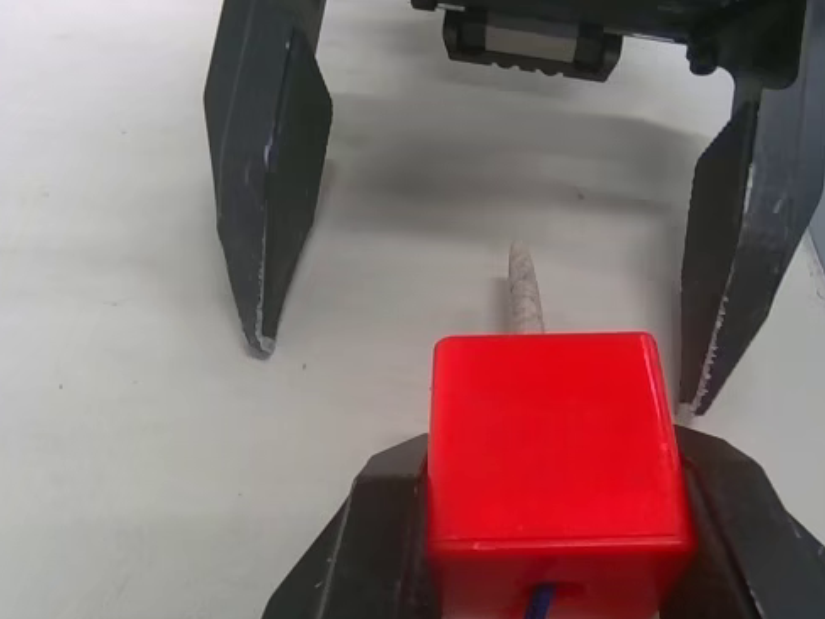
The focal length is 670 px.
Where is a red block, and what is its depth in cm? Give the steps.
Location: (555, 471)
Edges: (429, 482), (682, 477)
Size in the image = √((682 − 429)² + (482 − 477)²) = 253 px
Physical size ≈ 2.9 cm
Depth = focal length × physical size ÷ size in the image = 670 × 2.9 ÷ 253 = 7.7 cm
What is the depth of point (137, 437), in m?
0.107
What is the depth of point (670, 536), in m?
0.071
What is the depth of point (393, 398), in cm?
11.3
